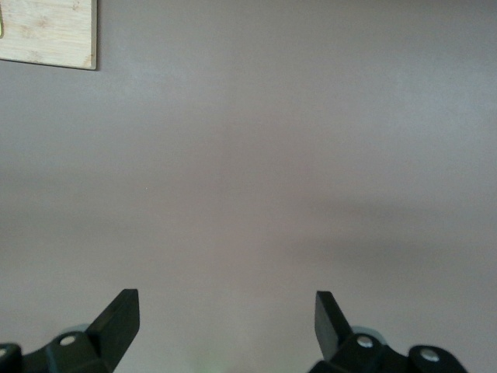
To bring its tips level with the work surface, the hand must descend forty centimetres.
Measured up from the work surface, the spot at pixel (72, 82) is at zero centimetres.
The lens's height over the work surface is fifty-five centimetres.
